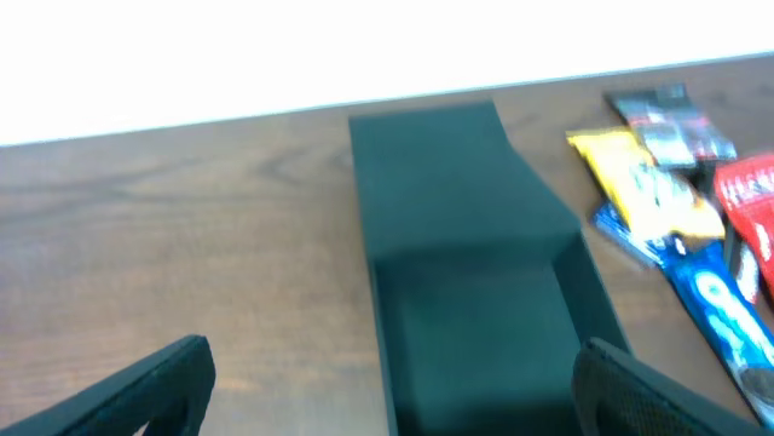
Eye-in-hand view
1. To approach the blue Oreo pack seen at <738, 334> from its side facing toward the gripper, should you come in from the right or left, in the camera's view?
Left
2. To bring the yellow packet seen at <662, 207> and the gripper together by moving only the yellow packet seen at <662, 207>, which way should it go in the camera view: left or right?
Left
